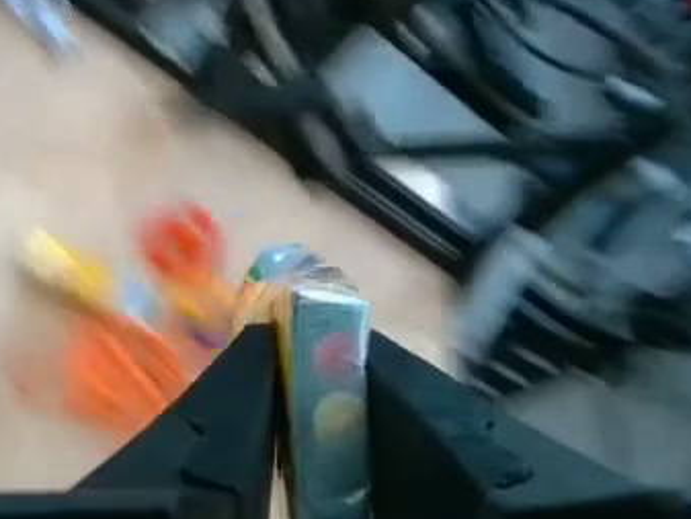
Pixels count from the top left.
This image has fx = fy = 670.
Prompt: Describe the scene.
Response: A black gripper holds a narrow teal object with reddish and yellowish spots. Behind it is a pale surface with blurry orange, red and yellow items, and dark equipment fills the upper right. Much of the background is smeared by motion.

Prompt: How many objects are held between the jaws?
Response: There is one object held between the jaws.

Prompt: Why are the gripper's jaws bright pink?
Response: The gripper's jaws aren't pink; they are black.

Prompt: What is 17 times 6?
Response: 17 times 6 is 102.

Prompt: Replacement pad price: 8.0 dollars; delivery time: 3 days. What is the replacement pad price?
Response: The replacement pad price is 8.0 dollars.

Prompt: Which is nearer to the camera, would you say: the surface at column 103, row 210 or the point seen at column 324, row 409? Reply in plain English.
Response: The point seen at column 324, row 409, I think.

